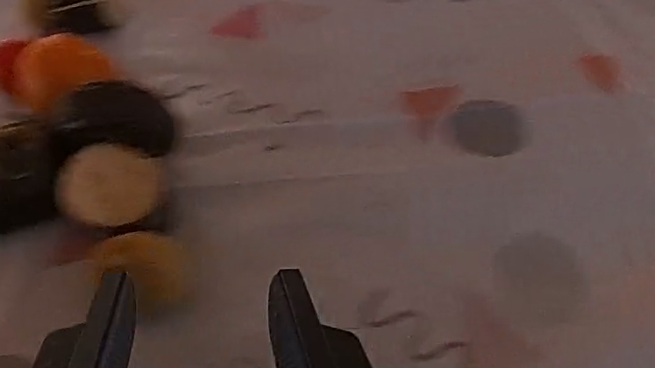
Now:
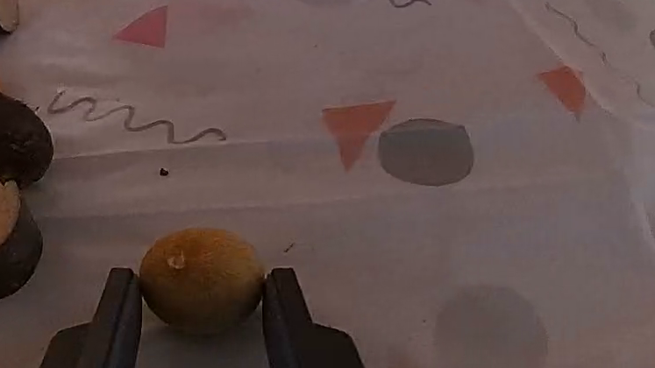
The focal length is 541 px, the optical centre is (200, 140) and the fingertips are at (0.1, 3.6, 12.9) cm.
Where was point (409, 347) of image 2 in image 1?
[474, 286]
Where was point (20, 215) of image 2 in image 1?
[159, 186]
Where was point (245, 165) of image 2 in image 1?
[339, 141]
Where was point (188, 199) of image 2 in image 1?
[294, 169]
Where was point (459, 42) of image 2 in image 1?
[512, 32]
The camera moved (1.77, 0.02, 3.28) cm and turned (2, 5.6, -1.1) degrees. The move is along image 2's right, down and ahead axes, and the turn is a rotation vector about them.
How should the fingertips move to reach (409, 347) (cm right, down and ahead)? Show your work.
In image 1: (474, 286)
Lens distortion: large, but it has little effect on this depth
Without the rotation = (474, 286) rotated by (-2, -5.6, 1.1) degrees = (410, 304)
Shift in y = 304 − 347 = -43 px
Pixels from centre = 304 − 140 = 164 px
Depth = (focal length × move down − pixels from centre × move ahead) ÷ shift = (541 × 0.02 − 164 × 3.28) ÷ (-43) = (10.82 − 537.92) ÷ (-43) = -527.1 ÷ (-43) = 12.3 cm
Right of the camera ≈ 5.3 cm
Down from the camera ≈ 5.3 cm
Offset = (right, down, depth) − fingertips = (5.3, 5.3, 12.3) − (0.1, 3.6, 12.9) = (5.2, 1.7, -0.6) cm
If I closed now, would that point be between the fingertips? no
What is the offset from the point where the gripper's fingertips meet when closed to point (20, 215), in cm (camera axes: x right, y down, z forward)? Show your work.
In image 1: (159, 186)
Lens distortion: too large to triangulate
Depth ≈ 13.3 cm
Right of the camera ≈ -4.6 cm
Down from the camera ≈ 1.9 cm
Offset = (right, down, depth) − fingertips = (-4.6, 1.9, 13.3) − (0.1, 3.6, 12.9) = (-4.7, -1.7, 0.4) cm
If I closed now, would that point be between the fingertips? maybe
